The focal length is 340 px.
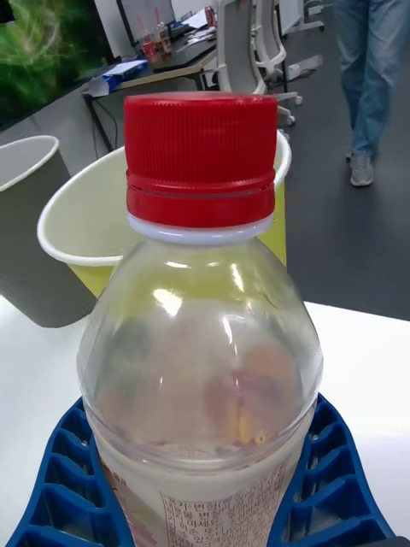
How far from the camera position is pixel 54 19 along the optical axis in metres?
1.56

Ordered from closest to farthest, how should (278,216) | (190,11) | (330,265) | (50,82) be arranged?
(278,216) → (330,265) → (50,82) → (190,11)

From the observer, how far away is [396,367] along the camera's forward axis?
13.34 inches

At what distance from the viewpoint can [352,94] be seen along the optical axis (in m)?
1.86

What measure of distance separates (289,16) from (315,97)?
2.56 meters

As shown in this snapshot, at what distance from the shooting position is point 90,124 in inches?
83.20

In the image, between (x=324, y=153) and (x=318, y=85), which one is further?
(x=318, y=85)

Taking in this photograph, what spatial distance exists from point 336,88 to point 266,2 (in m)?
1.03

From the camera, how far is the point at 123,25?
2.10 meters

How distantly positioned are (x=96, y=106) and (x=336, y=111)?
1787 mm

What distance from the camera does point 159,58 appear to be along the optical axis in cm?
196.4

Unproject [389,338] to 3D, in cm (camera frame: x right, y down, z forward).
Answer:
(20.6, 6.8, 36.4)

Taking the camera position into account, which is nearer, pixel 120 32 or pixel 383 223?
pixel 383 223

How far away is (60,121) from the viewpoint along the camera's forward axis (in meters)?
1.93

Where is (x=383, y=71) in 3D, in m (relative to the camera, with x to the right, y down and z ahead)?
(0.852, -0.962, 1.555)

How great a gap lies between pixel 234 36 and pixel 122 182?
1.99m

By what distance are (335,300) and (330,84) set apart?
2612 mm

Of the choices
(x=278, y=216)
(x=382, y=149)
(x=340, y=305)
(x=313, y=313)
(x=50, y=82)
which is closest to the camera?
(x=278, y=216)

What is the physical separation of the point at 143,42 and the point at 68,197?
7.029ft

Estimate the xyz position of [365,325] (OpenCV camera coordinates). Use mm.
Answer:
(188, 56, 383)

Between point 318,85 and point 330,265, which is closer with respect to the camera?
point 330,265

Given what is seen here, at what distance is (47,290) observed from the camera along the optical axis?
45.9cm

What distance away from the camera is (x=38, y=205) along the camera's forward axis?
1.294 feet
